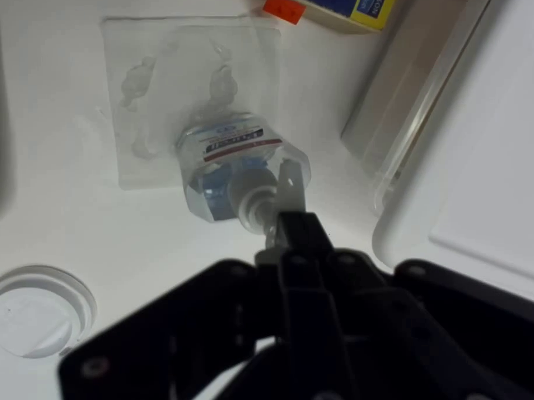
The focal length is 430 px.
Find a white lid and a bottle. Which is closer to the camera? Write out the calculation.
White lid: pixel (37, 308), depth ≈ 35.1 cm
Bottle: pixel (244, 168), depth ≈ 22.8 cm
Comparison: 22.8 < 35.1
Closer: bottle
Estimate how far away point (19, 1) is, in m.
0.283
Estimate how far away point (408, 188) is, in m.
0.236
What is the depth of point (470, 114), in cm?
22.4
